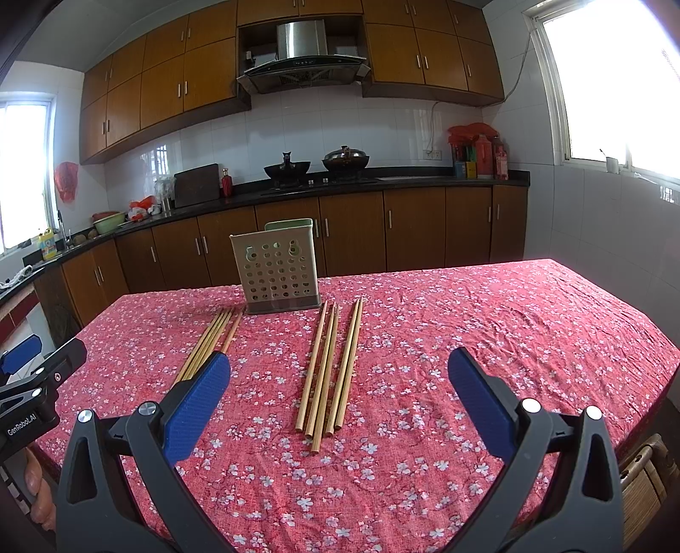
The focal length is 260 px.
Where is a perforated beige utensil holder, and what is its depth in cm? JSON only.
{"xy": [275, 258], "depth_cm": 40.3}
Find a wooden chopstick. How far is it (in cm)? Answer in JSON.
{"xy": [357, 323], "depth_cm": 38.6}
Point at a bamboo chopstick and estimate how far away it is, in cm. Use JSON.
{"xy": [317, 340], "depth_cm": 34.8}
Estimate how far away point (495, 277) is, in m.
0.495
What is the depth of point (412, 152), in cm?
190.8
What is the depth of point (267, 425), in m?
0.223
